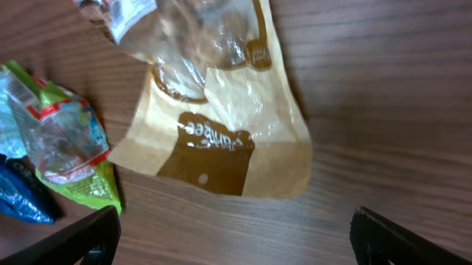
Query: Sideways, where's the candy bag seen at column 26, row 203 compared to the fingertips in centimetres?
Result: 30 cm left
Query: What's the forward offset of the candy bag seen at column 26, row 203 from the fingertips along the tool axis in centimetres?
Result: 19 cm
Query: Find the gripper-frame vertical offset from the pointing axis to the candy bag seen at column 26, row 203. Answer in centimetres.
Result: 16 cm down
